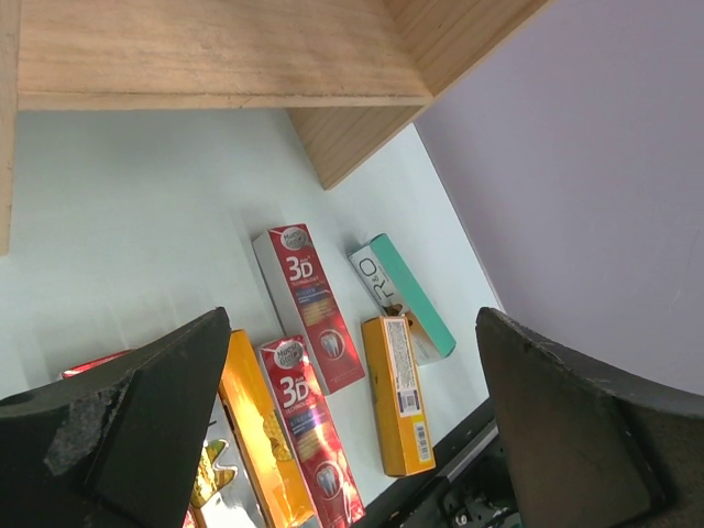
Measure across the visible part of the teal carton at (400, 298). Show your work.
Actual size ≈ 18.4 cm
Opposite edges: (366, 244), (440, 359)
Size in the image = √((440 - 366)² + (359 - 244)²) = 137 px
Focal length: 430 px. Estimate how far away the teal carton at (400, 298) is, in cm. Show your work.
Depth = focal length · actual size / size in the image = 430 · 18.4 / 137 = 57.8 cm
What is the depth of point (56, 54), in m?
0.223
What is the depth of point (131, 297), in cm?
40.6
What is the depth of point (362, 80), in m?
0.393
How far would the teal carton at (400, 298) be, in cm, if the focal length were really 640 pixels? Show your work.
Depth = focal length · actual size / size in the image = 640 · 18.4 / 137 = 86.0 cm
